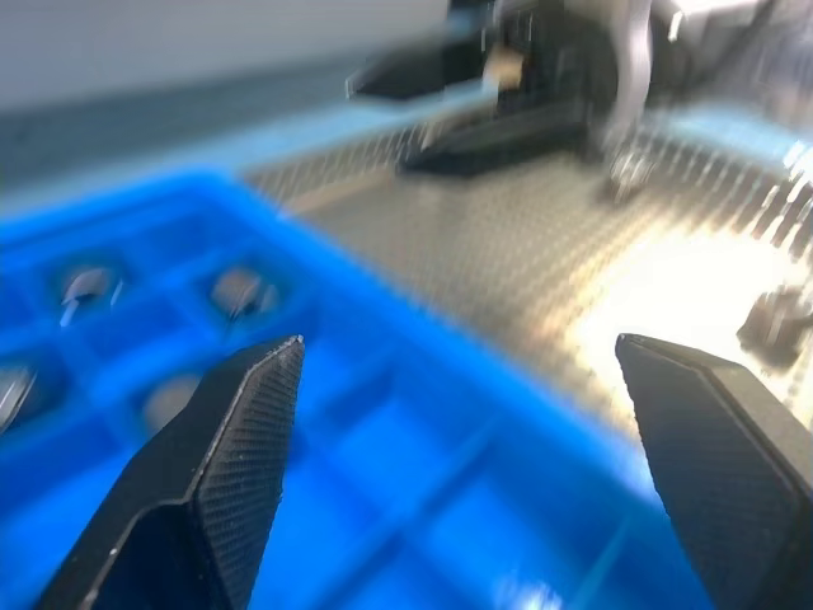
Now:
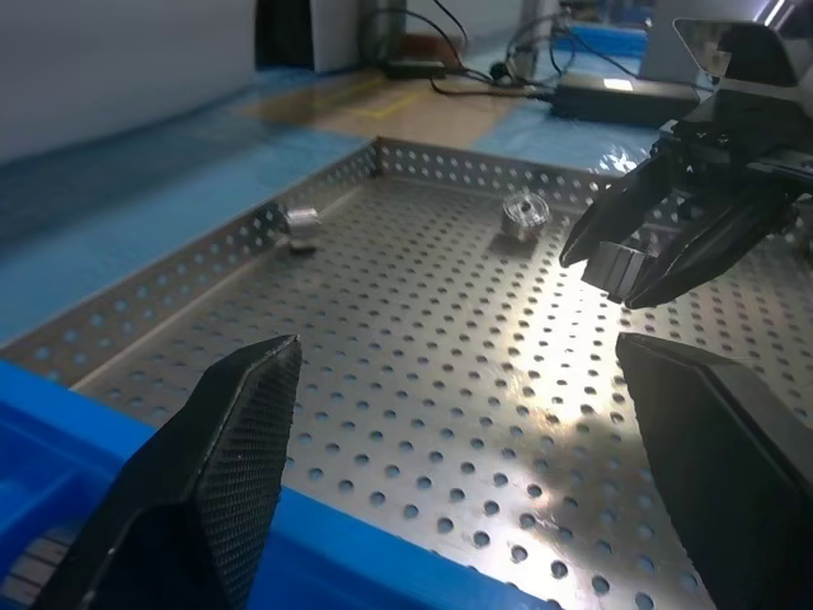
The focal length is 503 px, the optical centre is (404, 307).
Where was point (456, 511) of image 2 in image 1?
hidden
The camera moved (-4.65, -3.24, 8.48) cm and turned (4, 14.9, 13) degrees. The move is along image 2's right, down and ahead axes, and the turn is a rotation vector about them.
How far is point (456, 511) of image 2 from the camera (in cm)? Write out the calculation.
Match in image 1: hidden, so can't triangulate
Depth by eye ≈ 19.5 cm
